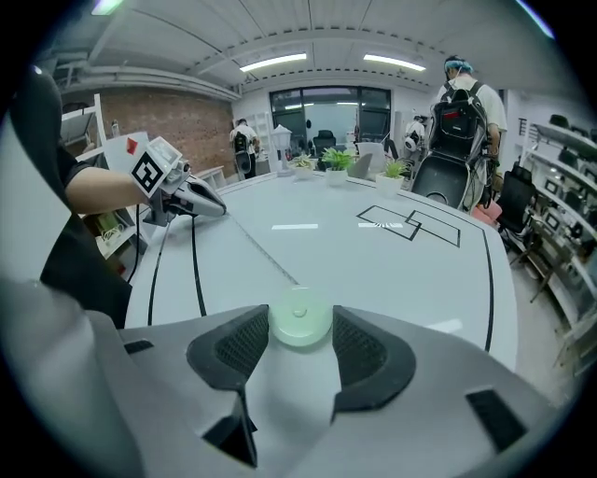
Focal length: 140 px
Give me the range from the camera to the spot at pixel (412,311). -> ~10.0 cm
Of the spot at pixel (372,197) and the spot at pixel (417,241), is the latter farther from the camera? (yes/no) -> no
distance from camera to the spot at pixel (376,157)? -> ~181.0 cm
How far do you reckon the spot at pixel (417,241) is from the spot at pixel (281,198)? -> ~29.6 cm
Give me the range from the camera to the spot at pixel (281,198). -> ~34.0 cm
